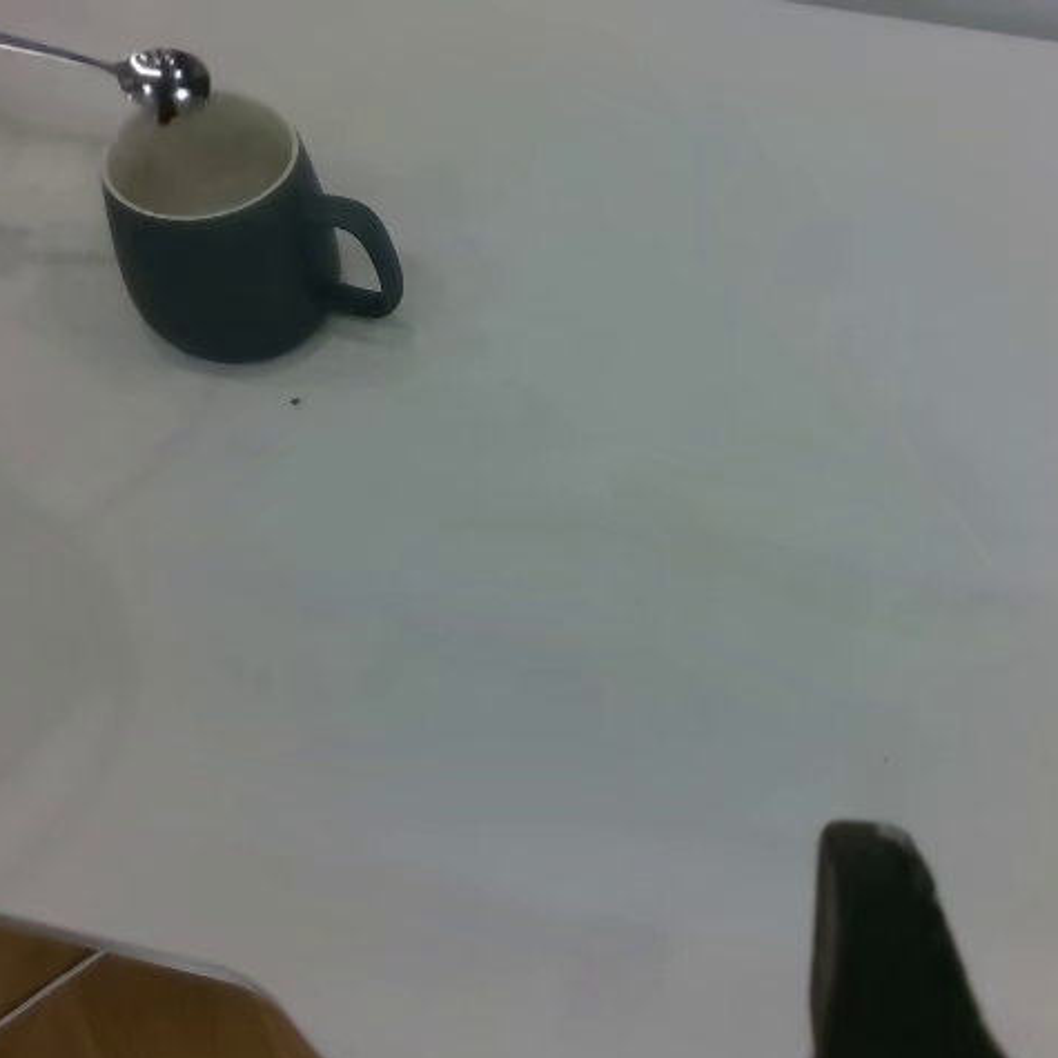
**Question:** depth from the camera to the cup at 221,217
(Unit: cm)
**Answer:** It's roughly 52.7 cm from the lens.

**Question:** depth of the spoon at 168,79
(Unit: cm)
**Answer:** Maybe 55.4 cm.

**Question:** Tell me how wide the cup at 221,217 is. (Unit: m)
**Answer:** Around 0.092 m, I'd say.

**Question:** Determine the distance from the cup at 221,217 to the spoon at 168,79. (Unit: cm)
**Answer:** Around 7.4 cm, point to point.

